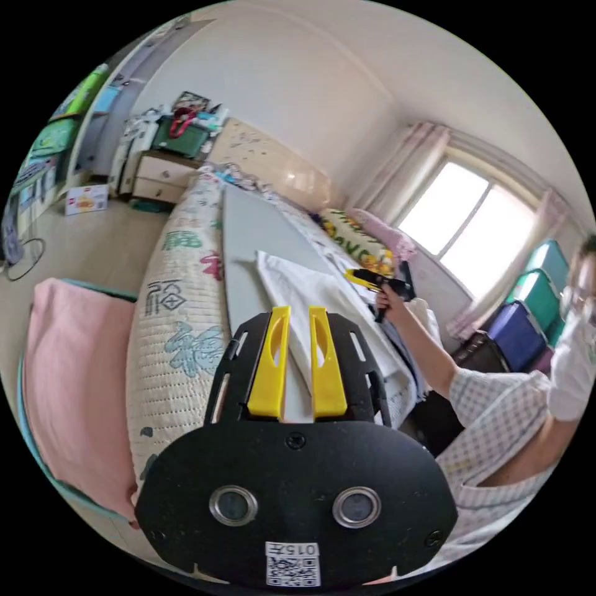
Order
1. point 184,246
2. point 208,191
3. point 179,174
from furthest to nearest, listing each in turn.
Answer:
point 179,174 > point 208,191 > point 184,246

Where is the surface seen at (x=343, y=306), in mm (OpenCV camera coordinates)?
(137, 8, 527)

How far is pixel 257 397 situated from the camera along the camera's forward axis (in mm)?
65

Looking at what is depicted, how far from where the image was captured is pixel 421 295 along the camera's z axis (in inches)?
70.04

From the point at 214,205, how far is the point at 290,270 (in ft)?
1.86

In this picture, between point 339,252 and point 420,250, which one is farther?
point 420,250

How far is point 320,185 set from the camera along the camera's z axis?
2.32 metres

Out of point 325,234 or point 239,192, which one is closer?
point 239,192

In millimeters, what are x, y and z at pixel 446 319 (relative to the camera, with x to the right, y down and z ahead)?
(1649, 177, 1538)

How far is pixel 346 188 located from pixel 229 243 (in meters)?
2.97

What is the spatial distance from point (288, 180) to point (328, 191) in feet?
2.46

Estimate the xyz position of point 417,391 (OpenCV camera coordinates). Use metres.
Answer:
(0.434, 0.322, 0.503)

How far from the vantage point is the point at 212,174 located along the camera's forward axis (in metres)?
1.14

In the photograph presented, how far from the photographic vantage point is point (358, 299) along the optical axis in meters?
0.74

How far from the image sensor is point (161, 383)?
0.16m

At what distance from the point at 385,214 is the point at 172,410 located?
2743 mm

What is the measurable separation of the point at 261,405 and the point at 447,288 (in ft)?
7.51

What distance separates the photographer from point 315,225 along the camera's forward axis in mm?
1898

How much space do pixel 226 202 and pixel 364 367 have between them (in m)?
0.96

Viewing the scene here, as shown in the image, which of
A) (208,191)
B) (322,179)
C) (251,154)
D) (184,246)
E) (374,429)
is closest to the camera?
(374,429)

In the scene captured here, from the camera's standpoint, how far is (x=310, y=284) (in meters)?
0.50

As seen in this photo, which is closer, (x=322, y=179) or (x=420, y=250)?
(x=420, y=250)

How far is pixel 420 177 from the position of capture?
170.3 centimetres
